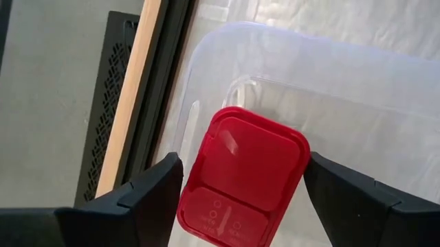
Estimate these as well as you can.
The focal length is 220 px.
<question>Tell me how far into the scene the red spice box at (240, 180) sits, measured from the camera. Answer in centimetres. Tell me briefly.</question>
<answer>About 9.2 centimetres.</answer>
